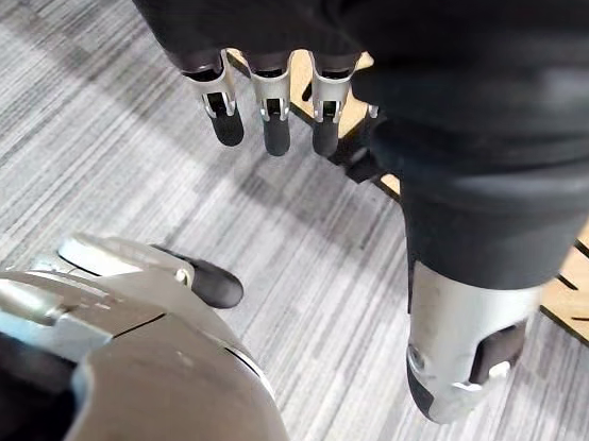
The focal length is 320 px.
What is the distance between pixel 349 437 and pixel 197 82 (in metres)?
0.651

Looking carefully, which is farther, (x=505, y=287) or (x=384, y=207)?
(x=384, y=207)

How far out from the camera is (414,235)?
0.256ft

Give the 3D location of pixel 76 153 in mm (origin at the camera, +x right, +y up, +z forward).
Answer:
(-365, 112, 565)

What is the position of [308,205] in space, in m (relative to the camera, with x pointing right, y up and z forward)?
(0.030, 0.030, 0.649)

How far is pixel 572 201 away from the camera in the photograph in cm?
5.5

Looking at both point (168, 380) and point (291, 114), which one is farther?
point (291, 114)

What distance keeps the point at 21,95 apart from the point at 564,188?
0.744 metres

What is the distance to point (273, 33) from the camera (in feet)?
0.270

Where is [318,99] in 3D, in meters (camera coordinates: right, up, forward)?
(0.012, 0.059, 0.158)

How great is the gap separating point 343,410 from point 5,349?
1.943 ft

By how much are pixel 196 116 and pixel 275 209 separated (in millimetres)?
233

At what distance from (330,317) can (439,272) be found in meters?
0.564

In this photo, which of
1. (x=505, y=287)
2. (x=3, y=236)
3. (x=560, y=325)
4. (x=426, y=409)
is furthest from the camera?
(x=560, y=325)

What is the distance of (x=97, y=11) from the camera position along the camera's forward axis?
2.067 ft

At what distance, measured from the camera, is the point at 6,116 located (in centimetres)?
55.3

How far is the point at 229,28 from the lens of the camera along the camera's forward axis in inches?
3.25

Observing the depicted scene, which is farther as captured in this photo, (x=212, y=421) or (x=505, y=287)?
(x=212, y=421)

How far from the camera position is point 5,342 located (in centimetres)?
12.1

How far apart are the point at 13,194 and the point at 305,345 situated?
1.762ft

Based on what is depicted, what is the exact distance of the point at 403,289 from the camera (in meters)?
0.665

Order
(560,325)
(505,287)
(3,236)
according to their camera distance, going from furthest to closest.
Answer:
(560,325), (3,236), (505,287)

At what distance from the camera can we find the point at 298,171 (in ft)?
2.161
